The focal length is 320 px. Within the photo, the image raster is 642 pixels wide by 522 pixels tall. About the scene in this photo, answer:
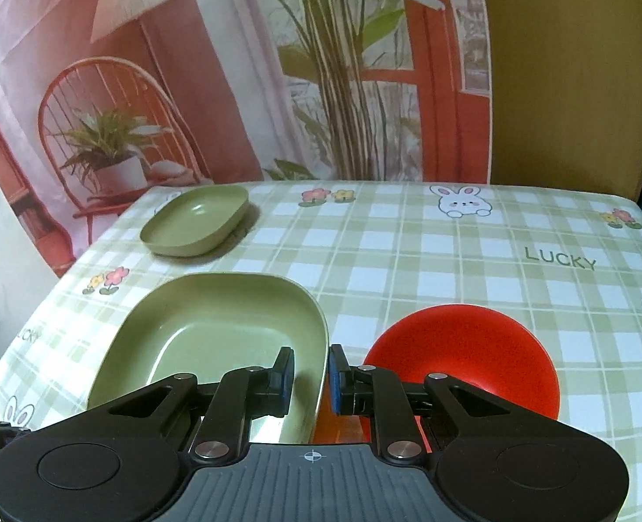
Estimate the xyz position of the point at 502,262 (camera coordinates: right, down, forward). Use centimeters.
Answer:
(18.5, 0.0, 29.8)

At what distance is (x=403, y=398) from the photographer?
0.079 metres

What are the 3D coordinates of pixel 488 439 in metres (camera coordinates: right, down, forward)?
(0.034, 0.035, 0.053)

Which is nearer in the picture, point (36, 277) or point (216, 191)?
point (216, 191)

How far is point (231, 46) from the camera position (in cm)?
40.2

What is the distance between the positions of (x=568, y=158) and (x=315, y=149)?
0.426 m

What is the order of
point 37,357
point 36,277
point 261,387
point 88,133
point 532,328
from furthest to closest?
point 36,277
point 88,133
point 37,357
point 532,328
point 261,387

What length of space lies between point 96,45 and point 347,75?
0.451 metres

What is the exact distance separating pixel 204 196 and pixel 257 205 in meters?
0.088

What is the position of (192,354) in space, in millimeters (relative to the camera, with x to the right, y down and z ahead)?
(-75, 54, 174)

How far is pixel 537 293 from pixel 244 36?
1.620ft

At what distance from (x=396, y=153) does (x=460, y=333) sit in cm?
35.7

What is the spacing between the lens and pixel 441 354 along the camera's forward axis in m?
0.205

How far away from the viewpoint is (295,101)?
462 millimetres

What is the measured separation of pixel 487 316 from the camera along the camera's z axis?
0.189 m

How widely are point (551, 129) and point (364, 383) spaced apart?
506 millimetres

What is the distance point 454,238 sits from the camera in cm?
33.9

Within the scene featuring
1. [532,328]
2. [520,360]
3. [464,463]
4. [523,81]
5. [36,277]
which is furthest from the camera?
[36,277]

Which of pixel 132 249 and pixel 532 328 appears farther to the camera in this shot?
pixel 132 249

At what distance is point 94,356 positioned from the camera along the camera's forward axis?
0.285 meters

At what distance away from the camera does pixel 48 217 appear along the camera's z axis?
69.2 cm

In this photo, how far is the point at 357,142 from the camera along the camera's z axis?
49.4 centimetres

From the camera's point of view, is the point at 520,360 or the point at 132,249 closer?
the point at 520,360
